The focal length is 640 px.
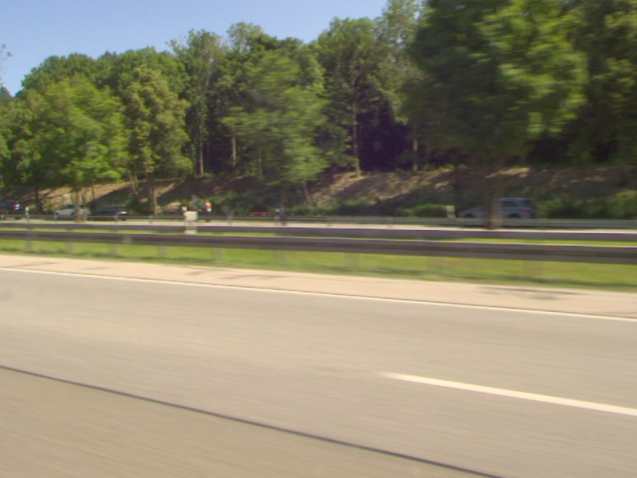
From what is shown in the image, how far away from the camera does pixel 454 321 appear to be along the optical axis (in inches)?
322

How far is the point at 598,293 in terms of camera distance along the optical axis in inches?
417

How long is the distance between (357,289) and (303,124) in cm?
1957

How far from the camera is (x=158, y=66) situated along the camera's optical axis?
70.9 metres

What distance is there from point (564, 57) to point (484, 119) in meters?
3.69

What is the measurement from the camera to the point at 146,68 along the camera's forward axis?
218ft

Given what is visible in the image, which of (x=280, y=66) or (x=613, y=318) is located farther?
(x=280, y=66)

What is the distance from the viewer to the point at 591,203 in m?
45.4

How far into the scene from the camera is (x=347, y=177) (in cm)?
6701

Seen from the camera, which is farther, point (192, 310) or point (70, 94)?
point (70, 94)

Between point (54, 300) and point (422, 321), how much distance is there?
5705mm

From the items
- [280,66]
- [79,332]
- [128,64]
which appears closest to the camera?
[79,332]

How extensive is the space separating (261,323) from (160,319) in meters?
1.32

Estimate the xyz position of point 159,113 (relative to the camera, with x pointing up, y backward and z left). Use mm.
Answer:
(12296, -64430, 16125)

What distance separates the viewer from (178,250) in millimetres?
20579

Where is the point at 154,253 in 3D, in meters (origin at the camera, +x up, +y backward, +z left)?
(-0.42, -20.25, 5.16)

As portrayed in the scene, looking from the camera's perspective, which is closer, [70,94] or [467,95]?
[467,95]

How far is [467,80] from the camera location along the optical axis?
70.2 feet

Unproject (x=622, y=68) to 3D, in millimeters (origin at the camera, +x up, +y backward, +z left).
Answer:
(8922, -34143, -16507)

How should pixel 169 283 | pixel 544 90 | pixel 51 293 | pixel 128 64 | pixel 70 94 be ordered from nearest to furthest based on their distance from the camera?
pixel 51 293
pixel 169 283
pixel 544 90
pixel 70 94
pixel 128 64

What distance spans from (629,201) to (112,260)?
37903 mm

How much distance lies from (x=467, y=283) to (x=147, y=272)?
268 inches

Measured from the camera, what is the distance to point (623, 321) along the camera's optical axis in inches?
323
